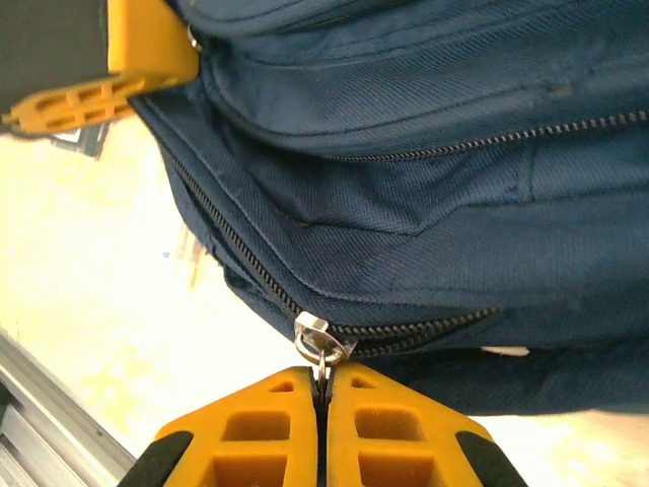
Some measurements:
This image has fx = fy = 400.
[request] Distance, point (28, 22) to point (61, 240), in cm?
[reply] That's roughly 21.5 cm.
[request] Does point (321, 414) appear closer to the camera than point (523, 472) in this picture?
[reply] Yep.
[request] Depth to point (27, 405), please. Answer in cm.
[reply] About 28.6 cm from the camera.
